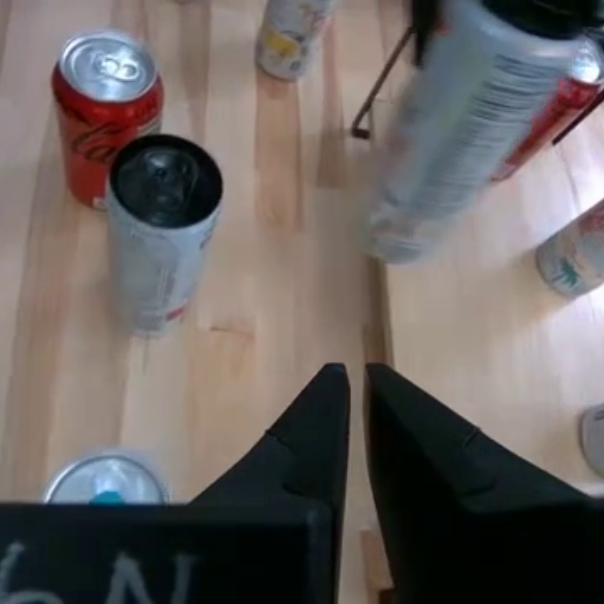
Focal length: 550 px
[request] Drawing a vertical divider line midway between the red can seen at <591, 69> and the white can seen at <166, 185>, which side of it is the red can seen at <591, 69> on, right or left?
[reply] right
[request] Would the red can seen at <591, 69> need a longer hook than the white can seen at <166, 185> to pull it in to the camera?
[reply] yes
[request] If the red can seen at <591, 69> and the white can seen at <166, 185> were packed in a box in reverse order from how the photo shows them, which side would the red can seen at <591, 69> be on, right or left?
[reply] left
